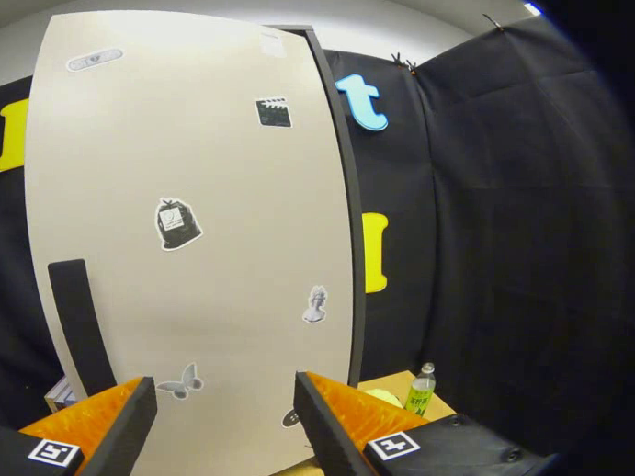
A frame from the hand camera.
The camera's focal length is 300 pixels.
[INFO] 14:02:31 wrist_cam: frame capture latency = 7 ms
Which object has the greater depth, the cabinet at x=187, y=259 or the green bottle at x=422, y=388? The farther one is the green bottle.
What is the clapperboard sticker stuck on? The clapperboard sticker is on the big pale door.
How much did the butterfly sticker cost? Can't tell from the photo.
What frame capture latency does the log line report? The log line reports a frame capture latency of 7 ms.
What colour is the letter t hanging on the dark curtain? The letter t is blue.
